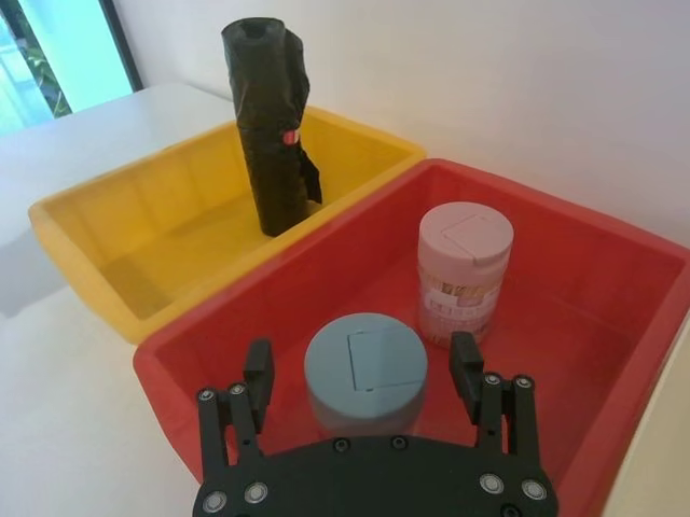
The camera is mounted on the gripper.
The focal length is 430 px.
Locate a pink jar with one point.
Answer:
<465, 269>
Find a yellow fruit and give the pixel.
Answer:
Not visible
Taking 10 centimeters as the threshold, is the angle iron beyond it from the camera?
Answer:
Not visible
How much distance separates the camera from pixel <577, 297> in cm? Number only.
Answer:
26.9
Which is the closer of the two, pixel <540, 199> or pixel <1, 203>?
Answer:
pixel <540, 199>
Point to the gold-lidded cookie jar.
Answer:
Not in the image
